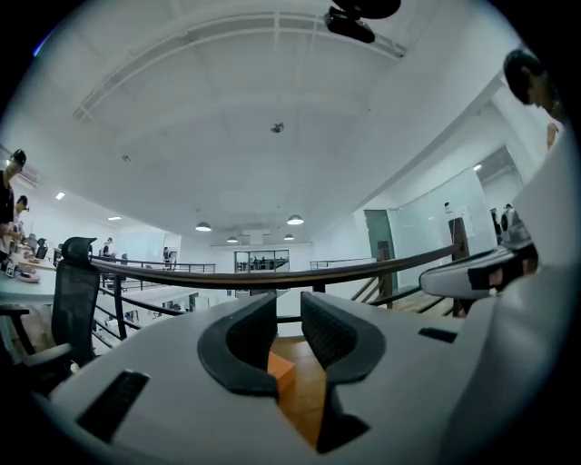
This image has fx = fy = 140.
Could you estimate how far the spot at pixel 221,149 is from the camera? Give it in feet. No need to be exact. Leave out the unit.
8
Work out how far the spot at pixel 184,207 is from the camera's viewpoint. Give it in feet. No need to be exact. Leave out the unit.
13
What distance is the spot at pixel 283,143 from the camera at? Give it in feet. No need to be exact. Leave out the unit.
8
